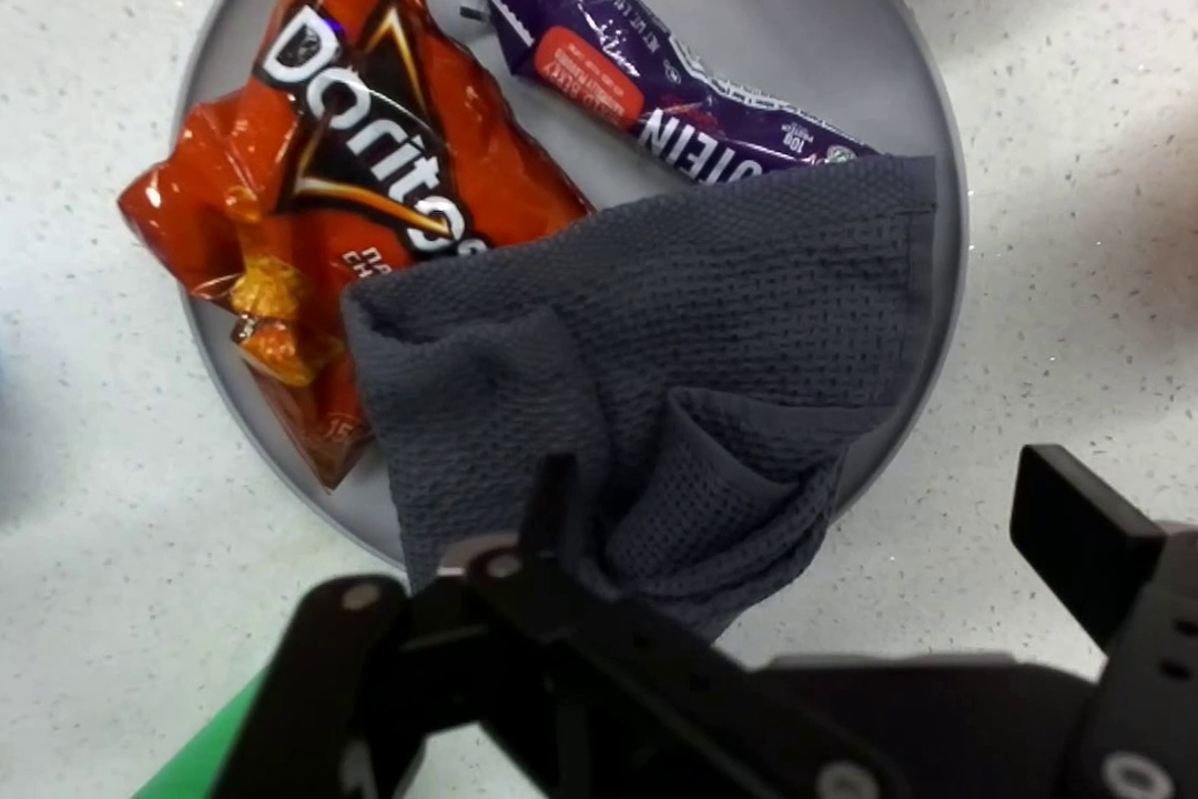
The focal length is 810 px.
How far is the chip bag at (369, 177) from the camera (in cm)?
22.9
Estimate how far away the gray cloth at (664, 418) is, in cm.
24.0
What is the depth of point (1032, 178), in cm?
26.8
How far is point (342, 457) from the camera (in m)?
0.26
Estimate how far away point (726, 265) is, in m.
0.24
